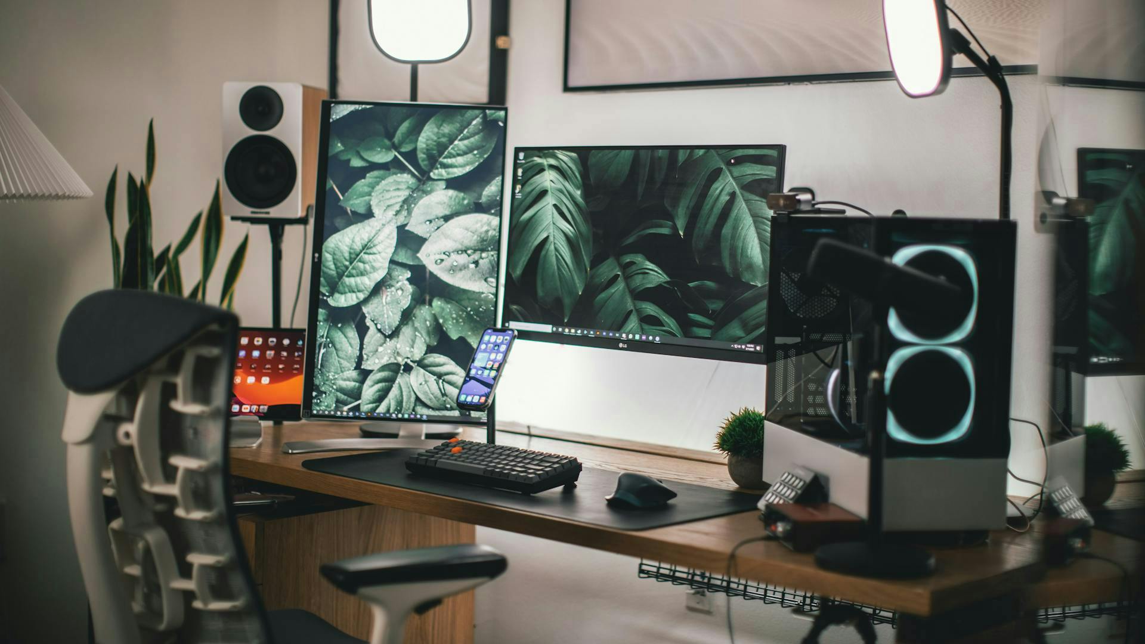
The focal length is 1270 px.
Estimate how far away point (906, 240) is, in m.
1.763
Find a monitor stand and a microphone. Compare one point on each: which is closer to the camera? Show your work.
Monitor stand: at (372, 443), depth ≈ 235.3 cm
Microphone: at (887, 281), depth ≈ 162.1 cm
Compare the depths: 162.1 < 235.3
Closer: microphone
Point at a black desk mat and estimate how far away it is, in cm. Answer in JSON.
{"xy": [553, 497], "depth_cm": 199.4}
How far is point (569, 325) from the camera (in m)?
2.307
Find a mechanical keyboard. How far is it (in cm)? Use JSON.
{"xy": [495, 466], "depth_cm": 203.3}
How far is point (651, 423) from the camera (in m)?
2.598
